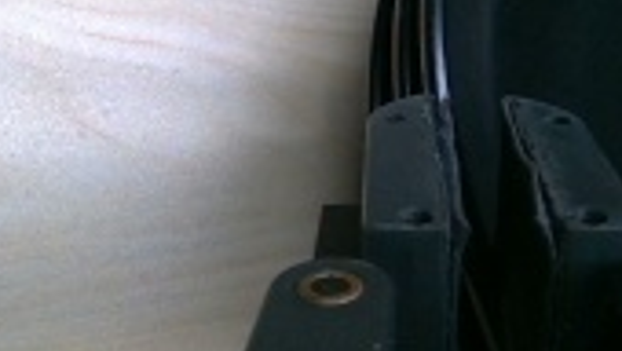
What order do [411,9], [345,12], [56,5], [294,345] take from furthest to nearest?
[345,12], [56,5], [411,9], [294,345]

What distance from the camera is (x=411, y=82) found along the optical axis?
0.381ft

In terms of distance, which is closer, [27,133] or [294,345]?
[294,345]

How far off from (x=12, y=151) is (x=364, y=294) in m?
0.08

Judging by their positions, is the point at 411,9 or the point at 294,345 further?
the point at 411,9

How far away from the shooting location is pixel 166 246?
0.14 metres

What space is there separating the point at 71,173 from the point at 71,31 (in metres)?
0.03

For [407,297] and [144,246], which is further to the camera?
[144,246]

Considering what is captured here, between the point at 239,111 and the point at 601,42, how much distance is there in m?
0.09

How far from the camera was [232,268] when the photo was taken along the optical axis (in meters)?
0.14

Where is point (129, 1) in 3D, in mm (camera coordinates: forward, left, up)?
(153, 34, 33)

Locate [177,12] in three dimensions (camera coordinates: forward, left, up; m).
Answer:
(0.157, 0.026, 0.032)

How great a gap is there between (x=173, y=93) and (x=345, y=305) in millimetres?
90

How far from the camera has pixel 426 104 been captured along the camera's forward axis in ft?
0.34

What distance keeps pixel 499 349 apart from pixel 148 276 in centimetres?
6.8

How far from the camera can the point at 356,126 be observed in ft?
0.55

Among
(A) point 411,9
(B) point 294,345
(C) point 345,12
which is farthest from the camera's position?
(C) point 345,12

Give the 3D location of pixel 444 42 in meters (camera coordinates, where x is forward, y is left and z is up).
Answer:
(0.113, -0.019, 0.019)

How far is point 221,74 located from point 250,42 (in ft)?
0.04

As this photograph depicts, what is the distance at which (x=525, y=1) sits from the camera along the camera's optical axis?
0.17m

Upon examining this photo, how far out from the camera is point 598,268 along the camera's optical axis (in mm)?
75

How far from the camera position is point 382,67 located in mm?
137

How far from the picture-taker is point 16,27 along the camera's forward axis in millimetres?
142
